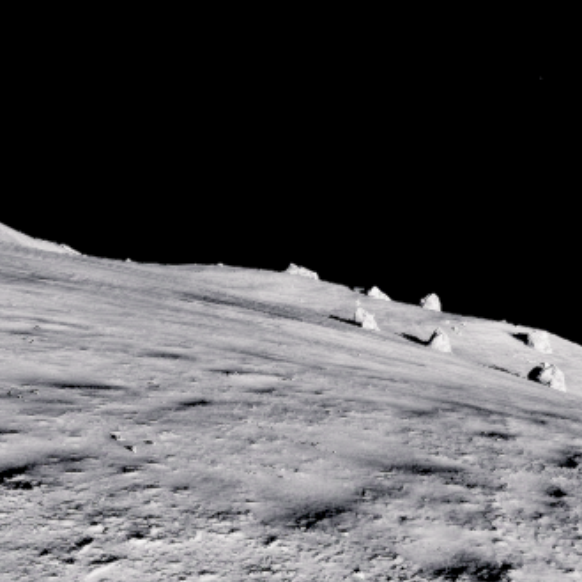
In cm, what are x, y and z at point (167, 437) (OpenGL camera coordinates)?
(-108, -138, -547)

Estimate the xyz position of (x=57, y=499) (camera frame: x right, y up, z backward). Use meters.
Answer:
(-1.46, -1.37, -3.95)

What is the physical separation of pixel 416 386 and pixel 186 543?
25.6 ft

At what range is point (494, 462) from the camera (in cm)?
600

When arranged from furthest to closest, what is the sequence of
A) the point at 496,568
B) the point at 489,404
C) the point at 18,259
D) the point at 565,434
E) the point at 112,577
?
1. the point at 18,259
2. the point at 489,404
3. the point at 565,434
4. the point at 496,568
5. the point at 112,577

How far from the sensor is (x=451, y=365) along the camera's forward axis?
18.2m

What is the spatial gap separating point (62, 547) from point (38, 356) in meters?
5.24

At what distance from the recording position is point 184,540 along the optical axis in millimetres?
3526

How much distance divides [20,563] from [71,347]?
6100 millimetres

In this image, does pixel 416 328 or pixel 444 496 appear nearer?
pixel 444 496

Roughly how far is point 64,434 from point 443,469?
350cm

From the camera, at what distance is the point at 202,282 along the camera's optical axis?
78.0 metres

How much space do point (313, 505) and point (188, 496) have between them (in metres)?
0.90

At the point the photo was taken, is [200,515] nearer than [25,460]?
Yes

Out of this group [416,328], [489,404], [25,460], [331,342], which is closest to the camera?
[25,460]

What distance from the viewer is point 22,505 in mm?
3847

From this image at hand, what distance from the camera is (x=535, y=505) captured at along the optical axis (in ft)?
15.9

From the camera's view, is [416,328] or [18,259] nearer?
[18,259]

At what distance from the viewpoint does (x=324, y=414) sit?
706cm

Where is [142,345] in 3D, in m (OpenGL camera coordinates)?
(-2.34, -0.95, -9.89)

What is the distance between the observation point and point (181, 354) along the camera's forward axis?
380 inches

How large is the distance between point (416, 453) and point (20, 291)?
35.6ft

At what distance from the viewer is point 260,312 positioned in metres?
21.5
